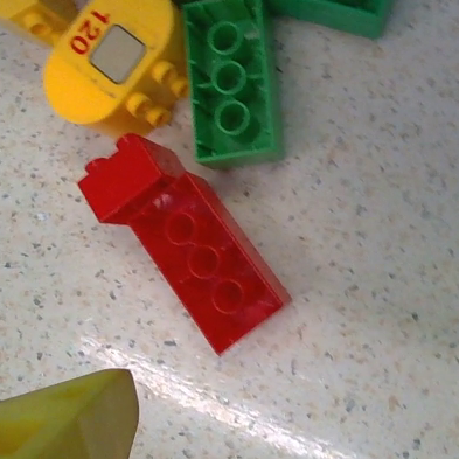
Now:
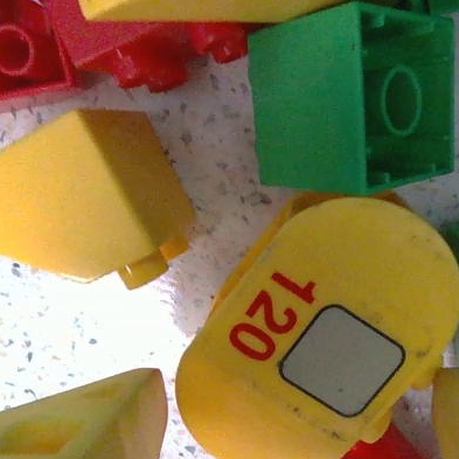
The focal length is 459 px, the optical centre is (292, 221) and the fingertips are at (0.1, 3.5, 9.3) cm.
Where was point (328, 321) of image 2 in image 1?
[113, 33]
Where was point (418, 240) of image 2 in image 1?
out of view
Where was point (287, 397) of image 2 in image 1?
[91, 74]
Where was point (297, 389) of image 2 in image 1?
[96, 69]
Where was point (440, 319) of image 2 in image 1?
[161, 28]
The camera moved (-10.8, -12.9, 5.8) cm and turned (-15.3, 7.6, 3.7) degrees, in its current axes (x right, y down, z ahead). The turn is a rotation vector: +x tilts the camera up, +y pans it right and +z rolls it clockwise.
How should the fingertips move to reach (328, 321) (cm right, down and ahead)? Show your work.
Match in image 1: (113, 33)
Lens distortion: small
Without the rotation = (113, 33) rotated by (15.3, -7.6, -3.7) degrees = (-20, -136)
Shift in y = -136 - 321 = -457 px
Pixels from centre = -136 - 221 = -357 px
Depth = (focal length * move down - pixels from centre * move ahead) / shift = (459 * (-12.9) - (-357) * 5.8) / (-457) = (-5921.1 - (-2070.6)) / (-457) = -3850.5 / (-457) = 8.4 cm
Right of the camera = (x - centre x) * depth / focal length = (328 - 292) * 8.4 / 459 = 0.7 cm
Down from the camera = (y - centre y) * depth / focal length = (321 - 221) * 8.4 / 459 = 1.8 cm
From the fingertips = (right, down, depth) - fingertips = (0.7, 1.8, 8.4) - (0.1, 3.5, 9.3) = (0.6, -1.7, -0.9) cm
Would the fingertips close on that exact spot? no
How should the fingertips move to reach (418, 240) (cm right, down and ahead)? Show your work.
Match in image 1: out of view, so can't triangulate
Depth by eye ≈ 8.2 cm
Right of the camera = (x - centre x) * depth / focal length = (418 - 292) * 8.2 / 459 = 2.3 cm
Down from the camera = (y - centre y) * depth / focal length = (240 - 221) * 8.2 / 459 = 0.3 cm
From the fingertips = (right, down, depth) - fingertips = (2.3, 0.3, 8.2) - (0.1, 3.5, 9.3) = (2.2, -3.2, -1.1) cm
Would the fingertips close on that exact spot? no
